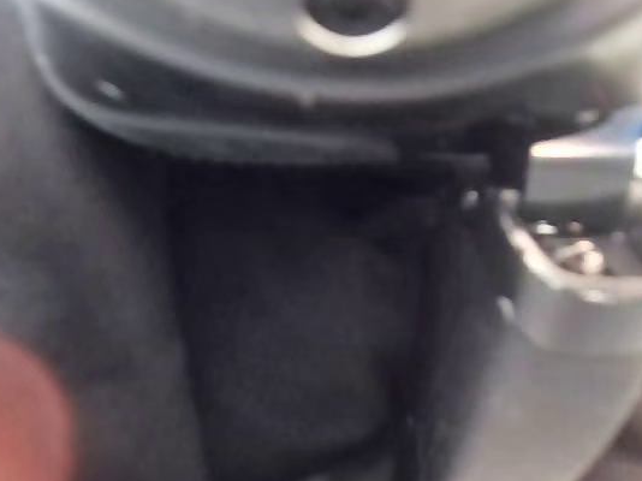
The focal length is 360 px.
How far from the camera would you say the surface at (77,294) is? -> 0.057 metres
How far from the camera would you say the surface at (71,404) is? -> 0.058 metres
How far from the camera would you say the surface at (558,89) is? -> 0.039 metres
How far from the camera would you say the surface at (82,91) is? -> 0.050 metres
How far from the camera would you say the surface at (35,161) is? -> 0.053 metres
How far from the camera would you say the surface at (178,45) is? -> 0.042 metres
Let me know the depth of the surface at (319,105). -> 0.044 metres
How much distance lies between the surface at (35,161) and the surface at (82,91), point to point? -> 0.012 metres
